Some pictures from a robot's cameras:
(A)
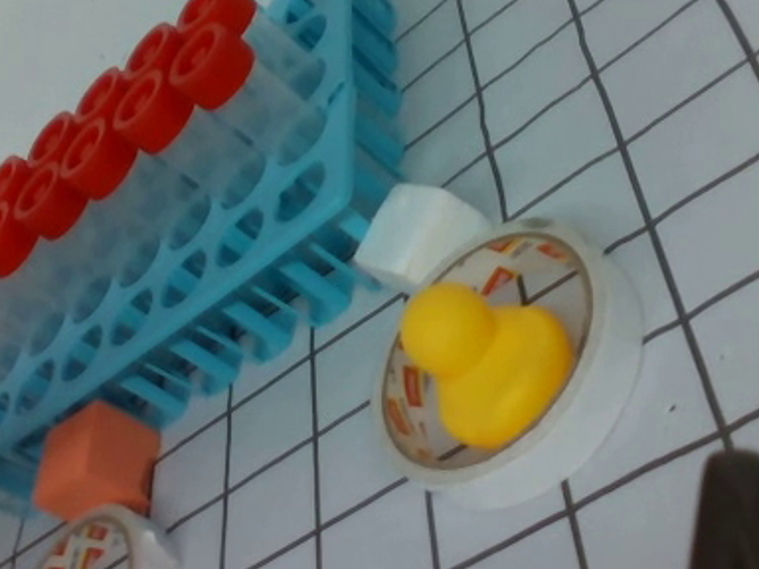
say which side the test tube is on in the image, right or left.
Left.
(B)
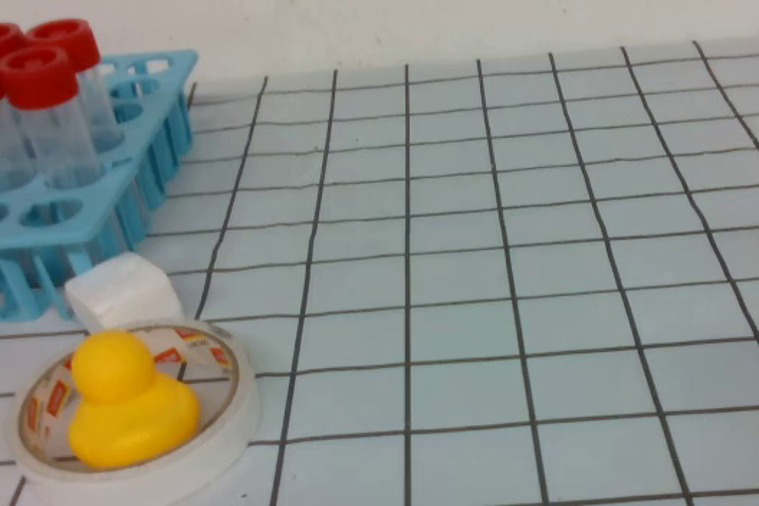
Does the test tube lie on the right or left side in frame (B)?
Left.
